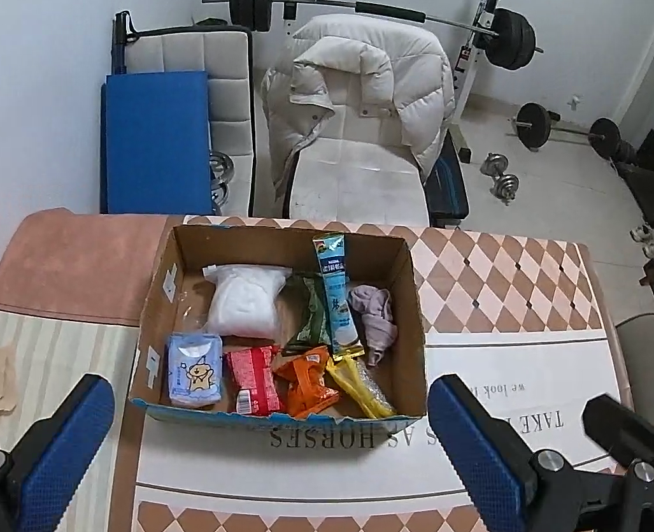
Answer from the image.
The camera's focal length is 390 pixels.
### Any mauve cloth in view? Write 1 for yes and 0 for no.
1

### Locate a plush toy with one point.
I'd need a view that shows the plush toy, and this one doesn't.

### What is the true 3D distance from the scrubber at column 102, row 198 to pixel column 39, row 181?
I can't answer that: there isn't a scrubber in the photo.

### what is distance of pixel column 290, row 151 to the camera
1216 mm

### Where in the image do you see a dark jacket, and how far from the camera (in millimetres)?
This image doesn't seem to have a dark jacket in it.

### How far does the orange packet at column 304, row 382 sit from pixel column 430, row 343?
216 mm

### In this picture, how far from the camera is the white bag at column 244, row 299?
497 mm

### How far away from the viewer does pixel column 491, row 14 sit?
1490 mm

